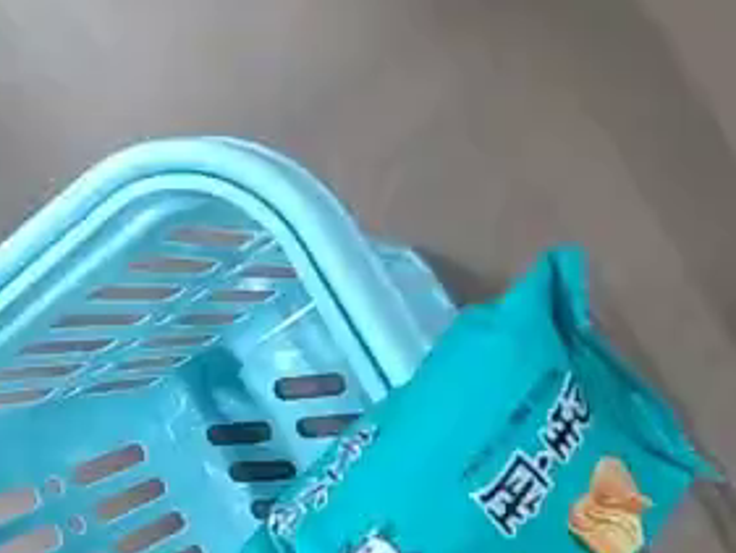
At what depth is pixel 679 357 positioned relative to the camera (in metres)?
0.43

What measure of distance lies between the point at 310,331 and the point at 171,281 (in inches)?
4.42

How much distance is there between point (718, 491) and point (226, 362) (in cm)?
23.6

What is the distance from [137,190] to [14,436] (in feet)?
0.52

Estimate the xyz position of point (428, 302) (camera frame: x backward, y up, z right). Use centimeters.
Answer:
(-42.6, -1.2, 2.5)

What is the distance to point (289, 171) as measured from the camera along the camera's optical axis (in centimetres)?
29.4

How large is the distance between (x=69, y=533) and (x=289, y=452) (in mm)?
111

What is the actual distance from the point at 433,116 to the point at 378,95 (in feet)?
0.09

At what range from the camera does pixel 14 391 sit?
393 mm

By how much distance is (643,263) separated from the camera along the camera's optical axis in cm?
43.0

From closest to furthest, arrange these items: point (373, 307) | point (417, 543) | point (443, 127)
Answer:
point (417, 543) → point (373, 307) → point (443, 127)

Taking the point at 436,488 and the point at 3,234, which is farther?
the point at 3,234

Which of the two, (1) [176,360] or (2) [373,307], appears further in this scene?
(1) [176,360]

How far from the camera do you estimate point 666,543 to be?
432 millimetres

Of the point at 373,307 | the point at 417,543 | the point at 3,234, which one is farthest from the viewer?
the point at 3,234

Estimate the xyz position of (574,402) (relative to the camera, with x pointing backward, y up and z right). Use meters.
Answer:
(-0.151, -0.019, 0.031)

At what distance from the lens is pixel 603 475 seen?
148 millimetres

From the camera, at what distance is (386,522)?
0.15 metres

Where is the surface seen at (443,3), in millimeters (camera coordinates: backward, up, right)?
(-456, 117, 33)

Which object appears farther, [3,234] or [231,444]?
[3,234]

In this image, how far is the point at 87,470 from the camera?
45.3cm

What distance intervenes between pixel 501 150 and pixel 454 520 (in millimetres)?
321

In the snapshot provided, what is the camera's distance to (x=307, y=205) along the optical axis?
0.29 metres
